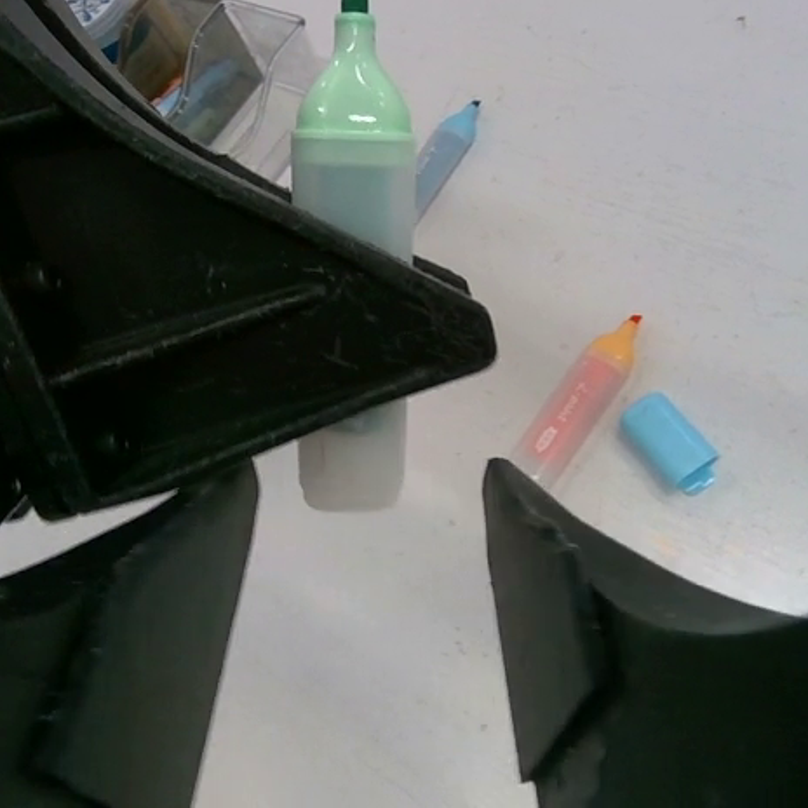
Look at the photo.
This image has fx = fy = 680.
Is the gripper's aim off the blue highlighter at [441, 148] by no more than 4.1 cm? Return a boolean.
False

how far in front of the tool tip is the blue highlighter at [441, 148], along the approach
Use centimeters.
Around 29.1 cm forward.

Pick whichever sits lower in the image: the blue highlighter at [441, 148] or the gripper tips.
In the image, the gripper tips appear lower than the blue highlighter at [441, 148].

